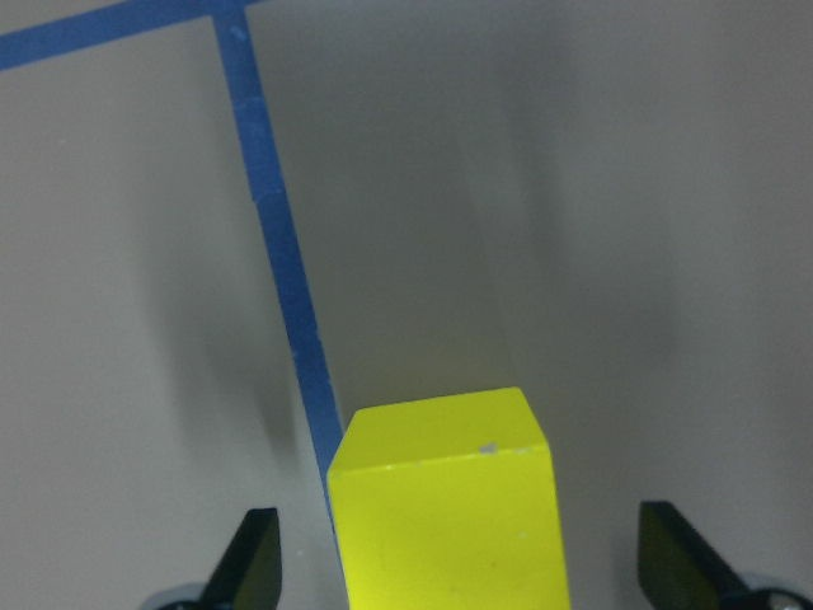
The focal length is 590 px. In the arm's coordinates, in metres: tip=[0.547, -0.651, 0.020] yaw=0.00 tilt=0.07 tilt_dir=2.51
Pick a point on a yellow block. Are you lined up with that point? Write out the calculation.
Yellow block: pixel (443, 510)
Where the gripper would land: (455, 518)
Offset right in the picture ≈ -0.003 m
Offset up in the picture ≈ 0.013 m
Picture right, in the arm's axes = (cos(yaw), sin(yaw)) = (cos(0.00), sin(0.00)) = (1.000, 0.000)
Picture up, in the arm's axes = (-sin(yaw), cos(yaw)) = (0.000, 1.000)
Move = offset right * picture right + offset up * picture up = -0.003 * (1.000, 0.000) + 0.013 * (0.000, 1.000) = (-0.003, 0.013) m
Goal = tip + move = (0.547, -0.651) + (-0.003, 0.013) = (0.544, -0.638) m
Distance to move = sqrt((-0.003)^2 + 0.013^2) = 0.013 m
Lined up (within 0.02 m)? 0.013 < 0.02, so yes
